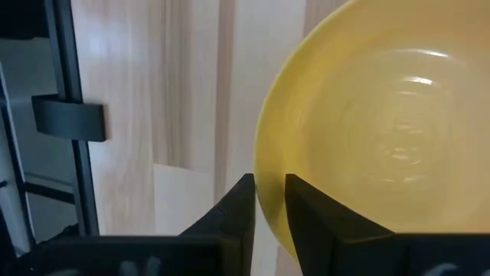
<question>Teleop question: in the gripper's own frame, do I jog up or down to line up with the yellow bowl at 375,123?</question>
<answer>Up</answer>
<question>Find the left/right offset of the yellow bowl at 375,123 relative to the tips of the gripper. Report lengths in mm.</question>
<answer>Right: 47 millimeters</answer>
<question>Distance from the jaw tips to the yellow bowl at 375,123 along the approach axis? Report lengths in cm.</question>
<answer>1.0 centimeters</answer>
